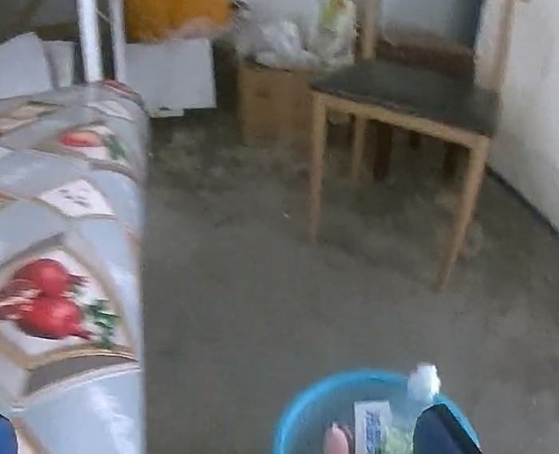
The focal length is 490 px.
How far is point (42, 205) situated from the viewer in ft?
1.33

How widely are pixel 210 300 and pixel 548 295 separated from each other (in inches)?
33.61

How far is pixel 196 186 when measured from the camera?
1.49 metres

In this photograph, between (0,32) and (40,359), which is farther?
(0,32)

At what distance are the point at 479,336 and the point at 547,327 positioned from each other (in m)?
0.20

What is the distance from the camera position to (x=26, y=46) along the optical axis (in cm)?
143.5

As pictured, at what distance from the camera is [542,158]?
4.713 feet

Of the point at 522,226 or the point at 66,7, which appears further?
the point at 66,7

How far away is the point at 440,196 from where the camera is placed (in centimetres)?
152.5

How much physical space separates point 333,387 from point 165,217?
852 mm

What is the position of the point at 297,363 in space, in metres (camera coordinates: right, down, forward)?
(0.037, 0.256, 0.911)

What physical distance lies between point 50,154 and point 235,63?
1.40 m

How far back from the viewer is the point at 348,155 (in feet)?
5.67

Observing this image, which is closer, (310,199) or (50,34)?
(310,199)

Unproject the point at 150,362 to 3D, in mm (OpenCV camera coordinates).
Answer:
(-243, 256, 889)

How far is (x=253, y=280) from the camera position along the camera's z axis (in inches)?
43.92

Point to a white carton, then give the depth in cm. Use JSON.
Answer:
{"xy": [372, 423], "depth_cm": 58.2}

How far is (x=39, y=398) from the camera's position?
0.23 m
